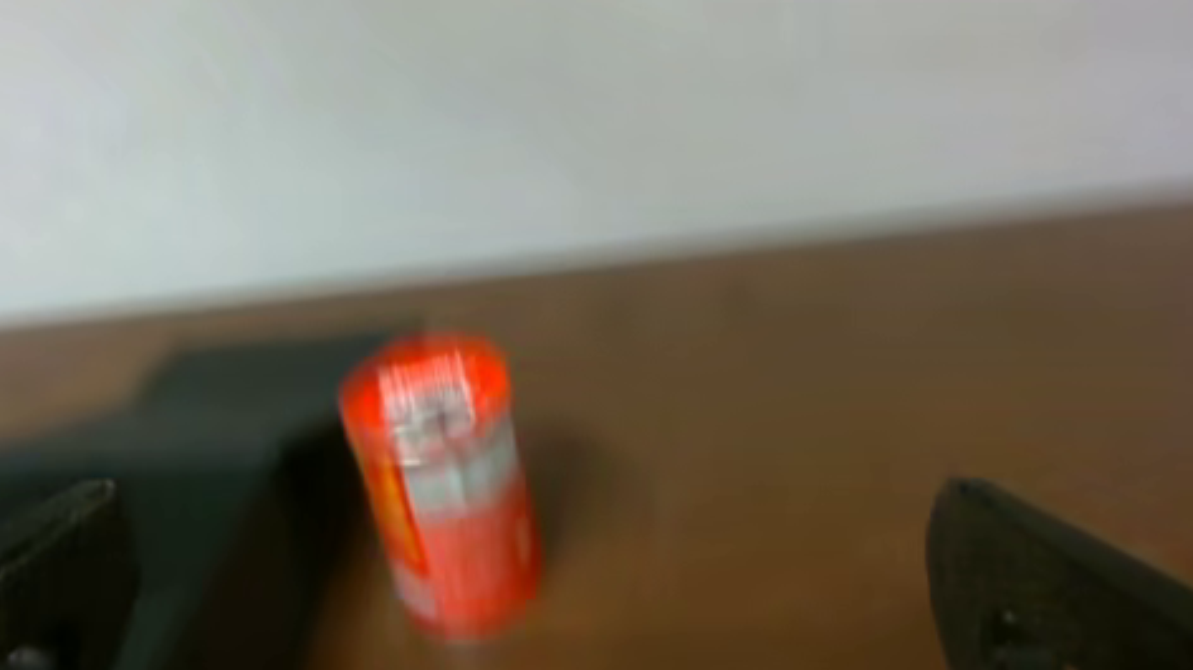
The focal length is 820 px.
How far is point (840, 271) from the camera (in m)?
0.587
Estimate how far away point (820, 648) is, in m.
0.320
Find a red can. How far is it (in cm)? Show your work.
Position in the image: (428, 393)
Edges: (370, 502), (519, 472)
Size in the image = √((519 - 370)² + (502 - 472)²) = 152 px
True size ≈ 6.2 cm
Distance = focal length × true size / size in the image = 820 × 6.2 / 152 = 33.4 cm
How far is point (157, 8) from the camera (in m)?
0.618
